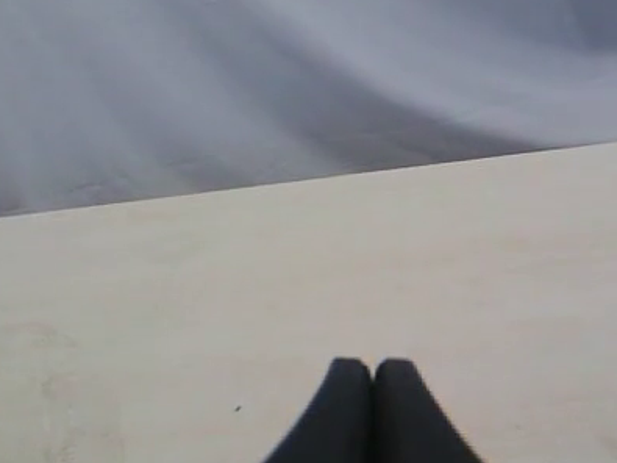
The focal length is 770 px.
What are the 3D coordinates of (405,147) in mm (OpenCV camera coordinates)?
(154, -133, 1211)

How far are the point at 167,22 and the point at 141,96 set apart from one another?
0.132m

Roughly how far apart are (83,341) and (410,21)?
76.3 cm

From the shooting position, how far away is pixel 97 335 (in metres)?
0.547

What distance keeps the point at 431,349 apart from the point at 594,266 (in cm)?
13.8

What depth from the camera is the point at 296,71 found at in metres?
1.171

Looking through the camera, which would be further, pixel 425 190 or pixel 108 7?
pixel 108 7

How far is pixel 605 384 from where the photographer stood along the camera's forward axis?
0.416 meters

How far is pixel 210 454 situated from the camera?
423 mm

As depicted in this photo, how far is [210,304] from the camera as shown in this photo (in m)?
0.559

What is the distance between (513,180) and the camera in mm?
648

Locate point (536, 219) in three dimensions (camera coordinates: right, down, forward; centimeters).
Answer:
(17.6, -0.9, 58.5)

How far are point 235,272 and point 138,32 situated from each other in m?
0.721

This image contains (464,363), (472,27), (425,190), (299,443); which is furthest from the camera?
(472,27)

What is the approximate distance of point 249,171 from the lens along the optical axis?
1.269m

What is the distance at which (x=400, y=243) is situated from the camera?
0.588m

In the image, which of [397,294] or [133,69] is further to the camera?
[133,69]

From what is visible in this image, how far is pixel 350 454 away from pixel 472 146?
1157 mm

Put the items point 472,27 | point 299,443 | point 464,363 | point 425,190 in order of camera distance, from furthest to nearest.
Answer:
point 472,27 → point 425,190 → point 464,363 → point 299,443

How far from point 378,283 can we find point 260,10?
2.307ft

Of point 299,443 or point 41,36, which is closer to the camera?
point 299,443

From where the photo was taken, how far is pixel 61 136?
4.301 feet

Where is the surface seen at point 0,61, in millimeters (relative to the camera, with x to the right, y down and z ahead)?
(-491, -272, 1269)
